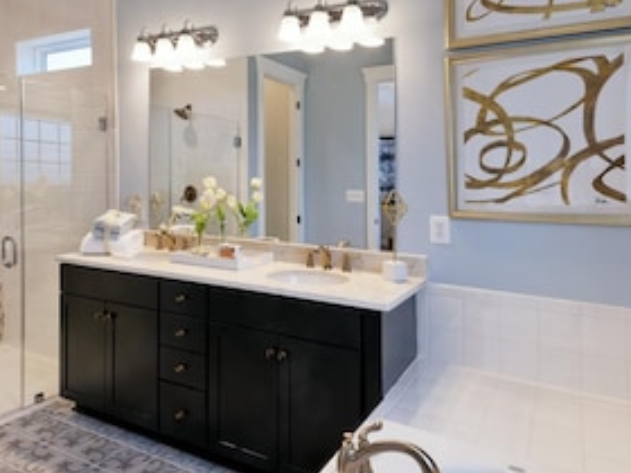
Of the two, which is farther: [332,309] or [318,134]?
[318,134]

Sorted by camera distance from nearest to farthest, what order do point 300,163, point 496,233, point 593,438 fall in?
point 593,438 < point 496,233 < point 300,163

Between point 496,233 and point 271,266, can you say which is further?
point 271,266

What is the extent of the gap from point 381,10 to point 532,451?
5.94ft

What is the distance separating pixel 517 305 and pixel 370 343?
647 millimetres

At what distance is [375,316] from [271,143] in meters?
1.13

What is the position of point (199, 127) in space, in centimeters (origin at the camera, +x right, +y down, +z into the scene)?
(-66, -63, 281)

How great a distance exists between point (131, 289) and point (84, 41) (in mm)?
1872

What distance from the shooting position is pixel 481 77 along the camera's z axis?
2.04 meters

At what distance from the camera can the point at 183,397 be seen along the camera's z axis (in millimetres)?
2358

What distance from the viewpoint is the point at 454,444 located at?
1590 millimetres

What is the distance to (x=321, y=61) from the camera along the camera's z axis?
2405 millimetres

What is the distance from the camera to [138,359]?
2.48m

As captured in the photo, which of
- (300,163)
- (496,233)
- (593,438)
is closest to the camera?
(593,438)

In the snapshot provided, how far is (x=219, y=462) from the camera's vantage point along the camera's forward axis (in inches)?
92.1

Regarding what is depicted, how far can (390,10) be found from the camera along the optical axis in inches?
87.3

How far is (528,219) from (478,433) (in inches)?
32.4

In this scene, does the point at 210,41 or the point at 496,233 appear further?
the point at 210,41

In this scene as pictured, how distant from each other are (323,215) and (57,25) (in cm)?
230

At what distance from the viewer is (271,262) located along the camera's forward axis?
8.57 feet

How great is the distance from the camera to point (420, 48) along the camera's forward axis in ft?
7.12

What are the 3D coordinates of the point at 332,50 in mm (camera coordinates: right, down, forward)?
(76, -901, 2364)

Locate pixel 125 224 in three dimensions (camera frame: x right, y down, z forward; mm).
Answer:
(-1044, -86, 2743)
